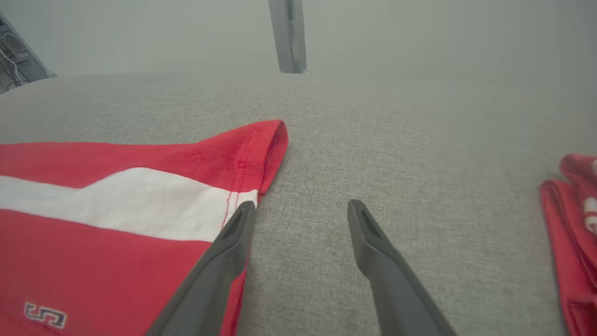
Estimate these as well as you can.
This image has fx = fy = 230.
camera depth of the spot at (x=195, y=178) (millimetres):
127
the spot at (x=249, y=93) distance to camera (millimetres):
258
range delta the spot at (x=336, y=81) minus the spot at (x=297, y=116) (millimetres):
51
